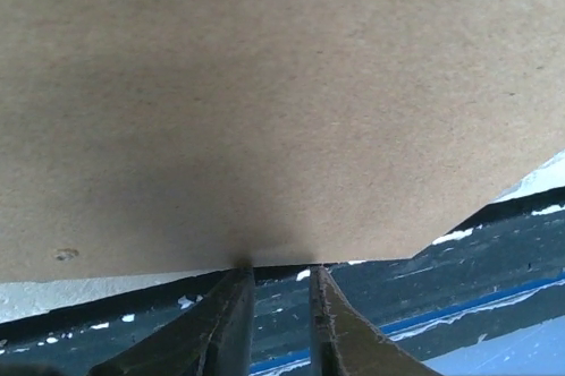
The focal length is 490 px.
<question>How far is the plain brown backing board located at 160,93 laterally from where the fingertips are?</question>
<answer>Left 0.020m.</answer>
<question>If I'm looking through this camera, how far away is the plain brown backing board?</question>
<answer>0.094m.</answer>
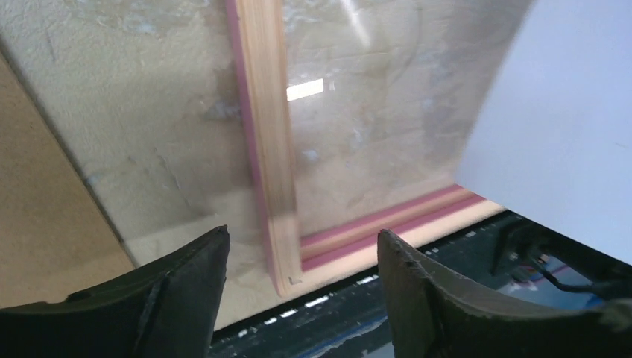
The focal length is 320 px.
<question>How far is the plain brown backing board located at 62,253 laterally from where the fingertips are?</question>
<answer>Left 0.100m.</answer>
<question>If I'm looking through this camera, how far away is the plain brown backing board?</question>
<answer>0.132m.</answer>
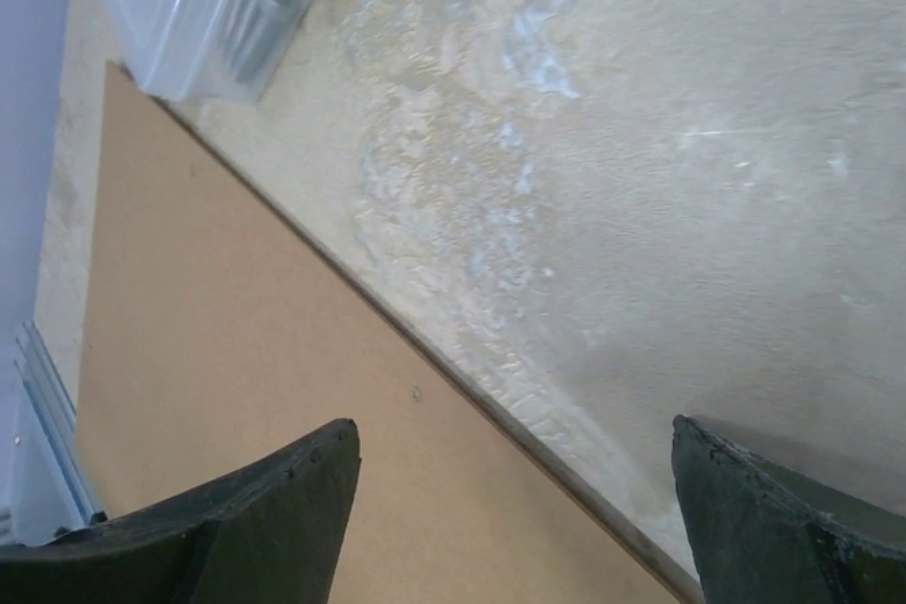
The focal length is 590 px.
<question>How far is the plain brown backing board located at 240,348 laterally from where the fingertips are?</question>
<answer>Left 0.131m.</answer>
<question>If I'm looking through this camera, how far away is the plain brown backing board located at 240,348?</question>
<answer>0.279m.</answer>
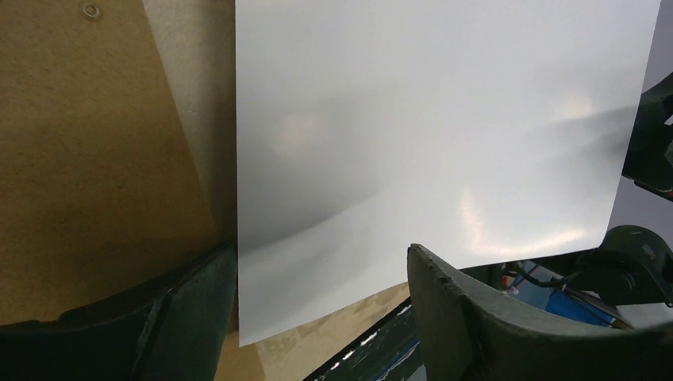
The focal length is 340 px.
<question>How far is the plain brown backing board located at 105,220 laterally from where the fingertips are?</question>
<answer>Left 0.071m.</answer>
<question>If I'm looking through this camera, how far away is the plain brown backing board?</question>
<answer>0.112m.</answer>
